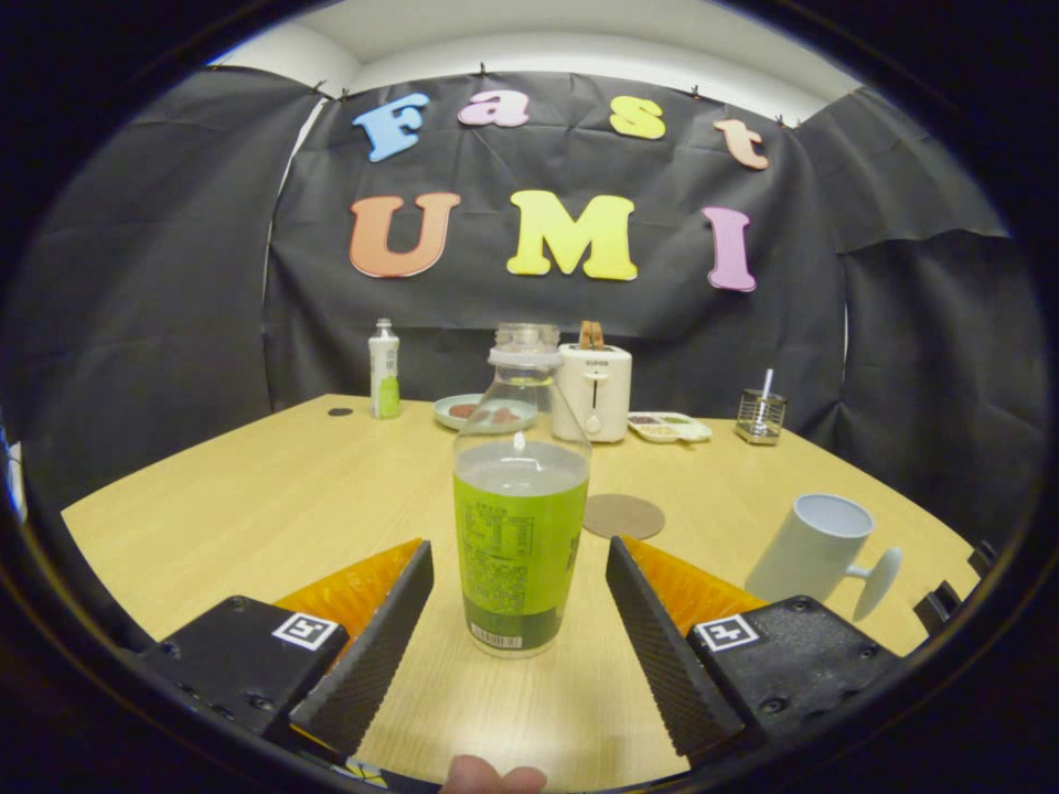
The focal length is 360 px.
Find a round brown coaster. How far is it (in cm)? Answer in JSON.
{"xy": [622, 514], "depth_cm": 32.9}
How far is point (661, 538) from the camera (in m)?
0.282
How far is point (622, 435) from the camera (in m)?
0.566
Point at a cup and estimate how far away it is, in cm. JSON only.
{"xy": [813, 527], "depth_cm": 14.8}
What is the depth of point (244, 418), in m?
0.739
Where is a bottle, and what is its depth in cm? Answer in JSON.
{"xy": [520, 467], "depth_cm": 12.1}
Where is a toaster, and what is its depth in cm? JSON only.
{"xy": [592, 373], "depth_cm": 53.5}
